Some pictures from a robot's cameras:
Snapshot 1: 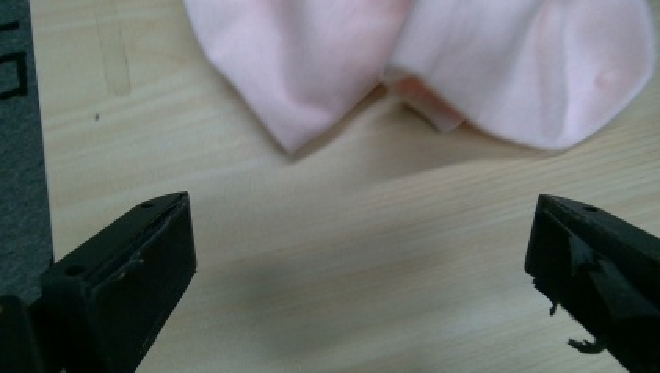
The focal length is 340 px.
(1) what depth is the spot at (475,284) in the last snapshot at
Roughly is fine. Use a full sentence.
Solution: The spot at (475,284) in the last snapshot appears at a camera distance of 12 centimeters.
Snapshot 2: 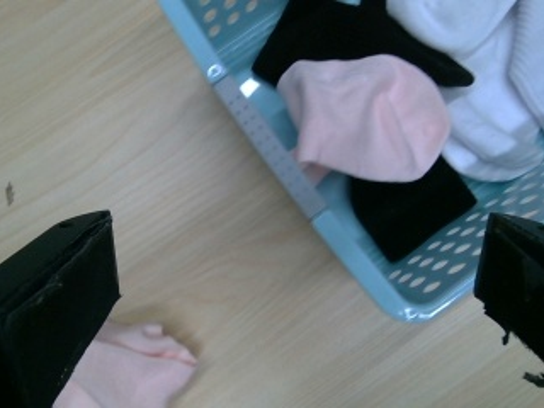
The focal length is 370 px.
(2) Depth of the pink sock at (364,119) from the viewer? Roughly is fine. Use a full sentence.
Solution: The picture puts the pink sock at (364,119) at a depth of 21 centimeters.
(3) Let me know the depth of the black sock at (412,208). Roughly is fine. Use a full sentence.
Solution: In this image, the depth of the black sock at (412,208) is roughly 24 centimeters.
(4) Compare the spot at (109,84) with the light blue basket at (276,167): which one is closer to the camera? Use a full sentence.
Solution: Between the spot at (109,84) and the light blue basket at (276,167), the one that comes first in depth is the light blue basket at (276,167).
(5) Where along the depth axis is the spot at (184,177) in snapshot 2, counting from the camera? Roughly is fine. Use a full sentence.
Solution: Measured from the camera, the spot at (184,177) in snapshot 2 is 25 centimeters away.
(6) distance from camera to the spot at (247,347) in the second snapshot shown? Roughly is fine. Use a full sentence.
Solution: The distance from the camera to the spot at (247,347) in the second snapshot shown comes out to 24 centimeters.
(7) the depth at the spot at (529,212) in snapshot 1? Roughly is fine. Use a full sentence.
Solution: The range from the camera to the spot at (529,212) in snapshot 1 is 13 centimeters.
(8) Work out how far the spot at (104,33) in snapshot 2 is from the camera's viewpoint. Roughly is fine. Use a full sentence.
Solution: From where the picture was taken, the spot at (104,33) in snapshot 2 is about 26 centimeters away.
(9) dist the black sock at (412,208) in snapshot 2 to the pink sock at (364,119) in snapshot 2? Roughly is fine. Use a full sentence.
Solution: The black sock at (412,208) in snapshot 2 and the pink sock at (364,119) in snapshot 2 sit about 7 centimeters from each other.
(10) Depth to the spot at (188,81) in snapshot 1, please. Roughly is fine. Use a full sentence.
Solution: The range from the camera to the spot at (188,81) in snapshot 1 is 14 centimeters.
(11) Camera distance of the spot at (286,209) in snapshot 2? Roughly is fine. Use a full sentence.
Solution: The distance between the lens and the spot at (286,209) in snapshot 2 is 25 centimeters.
